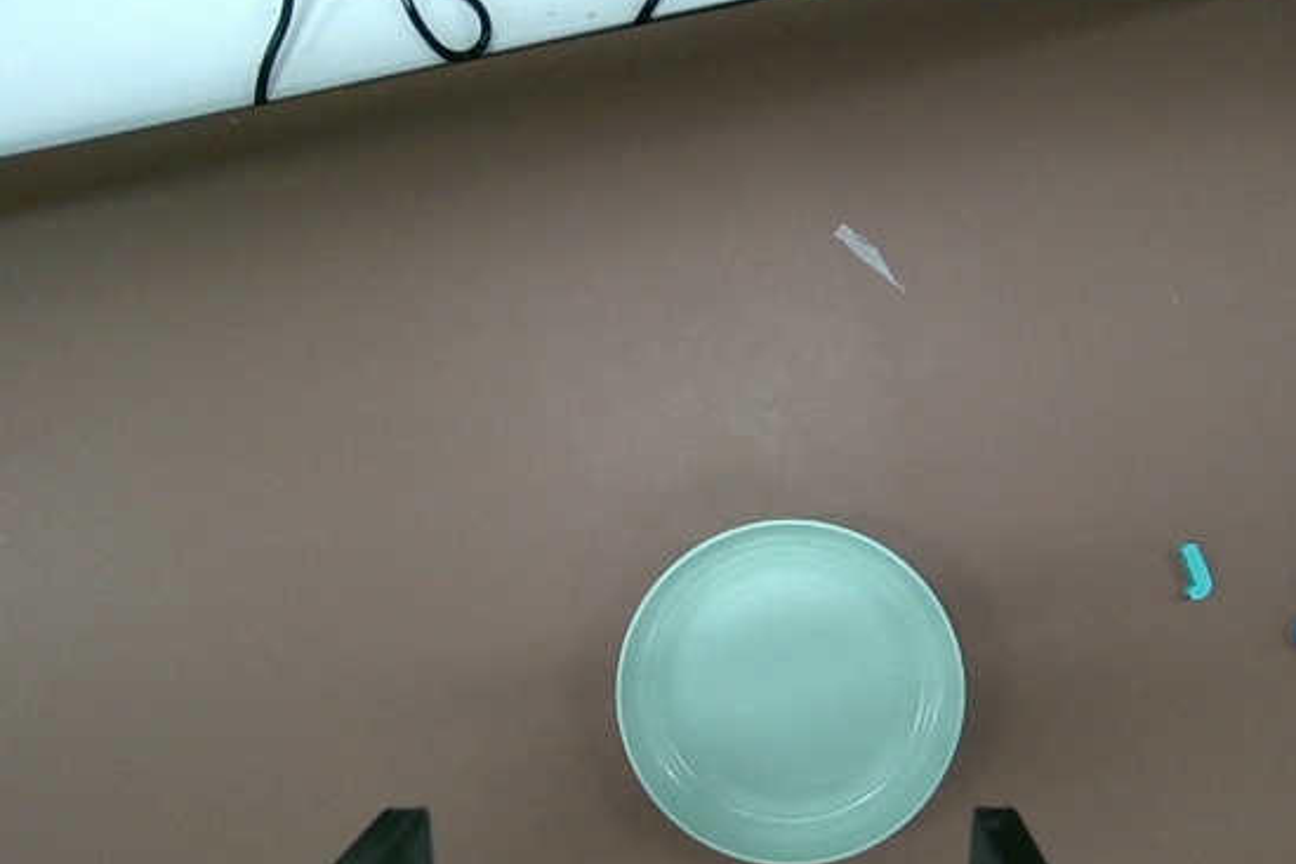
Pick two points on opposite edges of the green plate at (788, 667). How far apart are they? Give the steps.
Real size ≈ 19.7 cm
Edge pixels: (618, 693), (962, 693)
Size in the image = 962 - 618 = 344 px
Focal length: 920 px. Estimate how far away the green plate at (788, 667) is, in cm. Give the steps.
Depth = focal length × real size / size in the image = 920 × 19.7 / 344 = 52.7 cm
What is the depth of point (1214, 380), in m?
0.538
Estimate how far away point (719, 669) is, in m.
0.540
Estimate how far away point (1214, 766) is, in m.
0.537
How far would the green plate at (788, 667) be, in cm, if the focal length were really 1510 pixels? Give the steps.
Depth = focal length × real size / size in the image = 1510 × 19.7 / 344 = 86.5 cm
